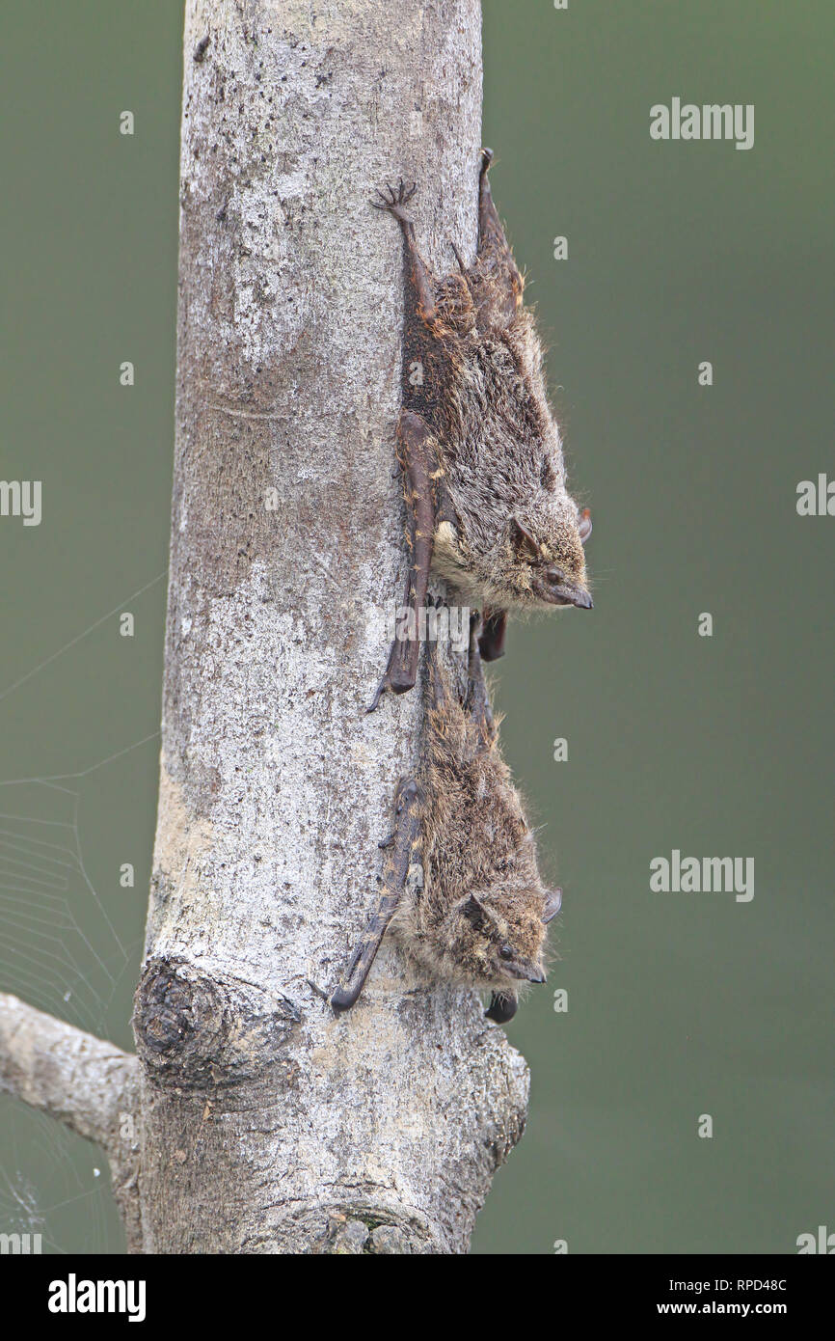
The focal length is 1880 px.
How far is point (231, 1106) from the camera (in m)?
0.229
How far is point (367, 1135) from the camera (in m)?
0.231
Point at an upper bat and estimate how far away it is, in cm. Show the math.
Pixel: (478, 443)
Edges: (483, 153), (498, 652)
Apparent size = sqrt((498 - 483)**2 + (652 - 153)**2) = 499 px
Actual size ~ 6.2 cm
Depth = focal length * actual size / apparent size = 1880 * 6.2 / 499 = 23.4 cm
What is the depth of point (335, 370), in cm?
22.9
